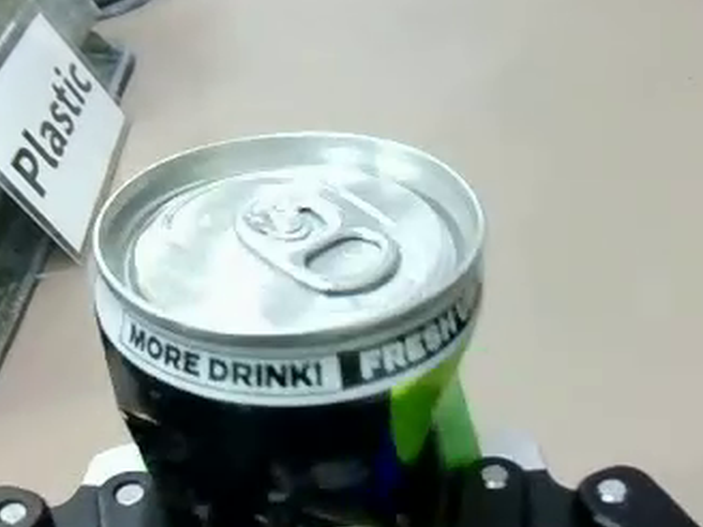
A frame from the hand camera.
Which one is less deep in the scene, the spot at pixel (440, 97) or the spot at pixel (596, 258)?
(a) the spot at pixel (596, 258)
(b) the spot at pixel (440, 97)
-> (a) the spot at pixel (596, 258)
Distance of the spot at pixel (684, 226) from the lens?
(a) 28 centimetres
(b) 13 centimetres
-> (a) 28 centimetres
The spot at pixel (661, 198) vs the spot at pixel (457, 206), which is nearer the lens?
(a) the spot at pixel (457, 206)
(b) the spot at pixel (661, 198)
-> (a) the spot at pixel (457, 206)
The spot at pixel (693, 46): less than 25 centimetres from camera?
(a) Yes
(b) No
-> (b) No
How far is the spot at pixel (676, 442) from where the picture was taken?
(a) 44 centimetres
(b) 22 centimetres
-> (b) 22 centimetres
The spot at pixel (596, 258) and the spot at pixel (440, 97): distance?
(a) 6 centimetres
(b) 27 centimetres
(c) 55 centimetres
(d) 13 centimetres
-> (d) 13 centimetres
